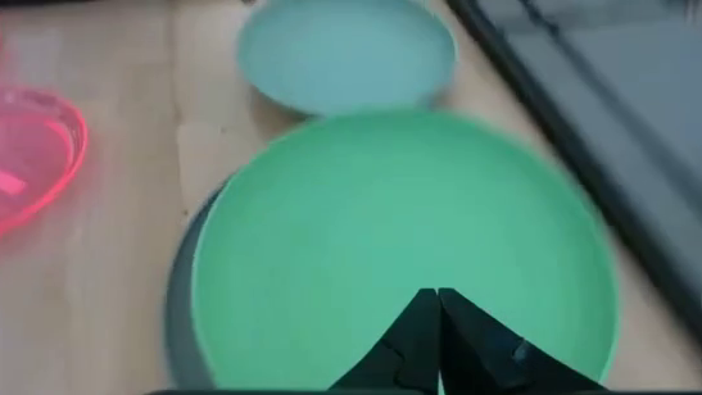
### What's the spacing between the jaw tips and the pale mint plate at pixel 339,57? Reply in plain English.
Distance from the fingertips to the pale mint plate at pixel 339,57: 342 millimetres.

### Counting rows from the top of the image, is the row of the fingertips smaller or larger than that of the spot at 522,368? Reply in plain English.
The row number is smaller for the fingertips.

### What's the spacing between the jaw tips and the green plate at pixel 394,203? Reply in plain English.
Distance from the fingertips to the green plate at pixel 394,203: 190 millimetres.

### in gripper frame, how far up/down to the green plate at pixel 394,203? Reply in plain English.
Move the gripper 28 millimetres down.

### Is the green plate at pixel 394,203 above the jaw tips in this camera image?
Yes.

